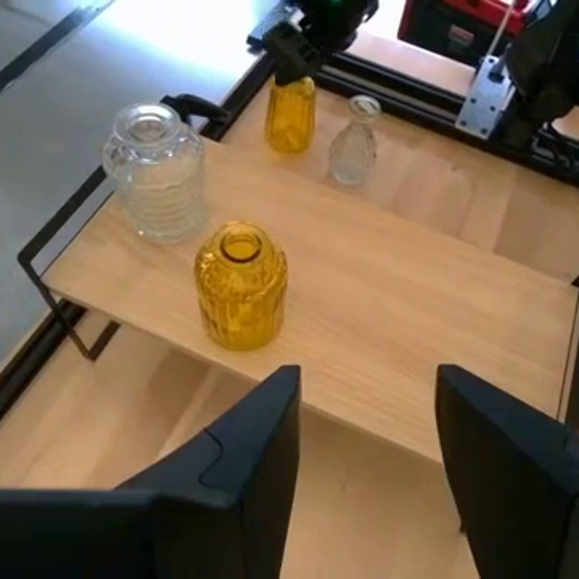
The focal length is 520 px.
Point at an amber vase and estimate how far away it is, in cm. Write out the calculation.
Pixel: (240, 259)
Opposite edges: (198, 286), (285, 286)
Apparent size = 285 - 198 = 87 px
True size ~ 5.6 cm
Distance from the camera = focal length * true size / apparent size = 520 * 5.6 / 87 = 33.5 cm
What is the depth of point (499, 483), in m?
0.076
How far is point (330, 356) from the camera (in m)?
0.396
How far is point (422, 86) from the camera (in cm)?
78.6
